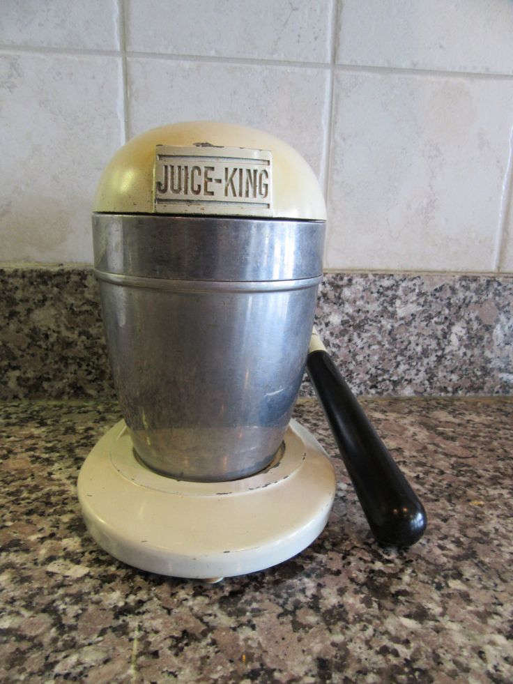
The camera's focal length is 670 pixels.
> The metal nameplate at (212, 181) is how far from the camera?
35.6 cm
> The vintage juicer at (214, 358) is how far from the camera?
38.7 cm
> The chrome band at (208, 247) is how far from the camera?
36.5 cm
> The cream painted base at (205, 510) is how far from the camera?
39.6 cm
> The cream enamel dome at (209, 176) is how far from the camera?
35.6 cm
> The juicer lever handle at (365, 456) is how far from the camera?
40.9 cm
